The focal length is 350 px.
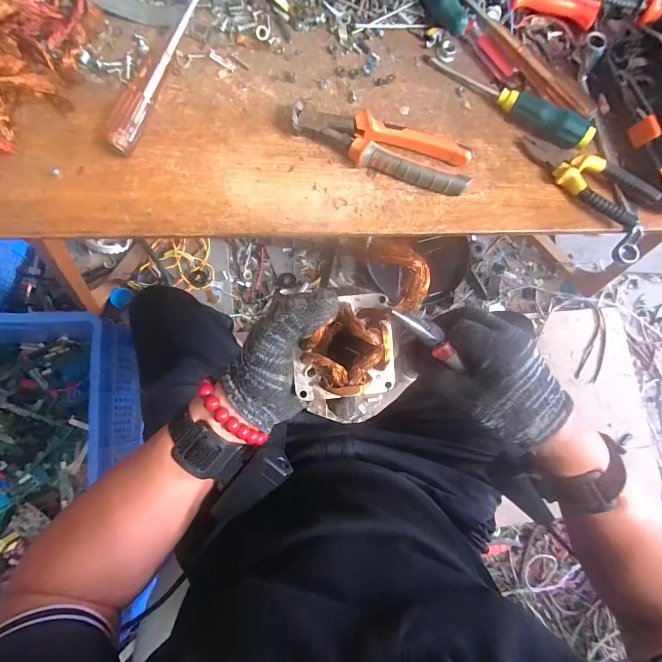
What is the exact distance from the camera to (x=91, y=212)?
1.132 ft

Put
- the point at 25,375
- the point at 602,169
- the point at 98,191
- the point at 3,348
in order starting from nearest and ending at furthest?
the point at 98,191 < the point at 602,169 < the point at 25,375 < the point at 3,348

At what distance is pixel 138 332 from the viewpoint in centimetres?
51.3

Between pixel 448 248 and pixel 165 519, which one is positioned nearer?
pixel 165 519

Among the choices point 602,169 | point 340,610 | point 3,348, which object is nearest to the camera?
point 340,610

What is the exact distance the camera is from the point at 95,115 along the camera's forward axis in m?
0.36

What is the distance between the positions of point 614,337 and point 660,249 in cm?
43.5

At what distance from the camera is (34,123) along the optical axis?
34.9 centimetres

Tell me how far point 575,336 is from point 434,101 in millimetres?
1049

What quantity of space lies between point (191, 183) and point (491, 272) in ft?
3.51

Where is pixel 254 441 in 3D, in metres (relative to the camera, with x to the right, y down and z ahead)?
(-0.064, 0.092, 0.295)

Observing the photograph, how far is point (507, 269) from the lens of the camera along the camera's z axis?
1.20 meters

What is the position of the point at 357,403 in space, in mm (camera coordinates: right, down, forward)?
(76, 205, 1003)

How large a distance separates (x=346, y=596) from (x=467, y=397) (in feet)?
0.55

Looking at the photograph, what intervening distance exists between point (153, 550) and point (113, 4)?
1.783ft

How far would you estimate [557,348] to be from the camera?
1141 millimetres

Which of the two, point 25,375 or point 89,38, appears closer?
point 89,38

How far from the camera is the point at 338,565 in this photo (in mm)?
256

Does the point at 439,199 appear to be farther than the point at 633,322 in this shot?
No

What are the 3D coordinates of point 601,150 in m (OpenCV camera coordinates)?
(0.315, -0.210, 0.411)

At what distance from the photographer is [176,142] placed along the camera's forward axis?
0.37m

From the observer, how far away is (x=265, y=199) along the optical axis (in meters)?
0.37

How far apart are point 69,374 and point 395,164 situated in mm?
786
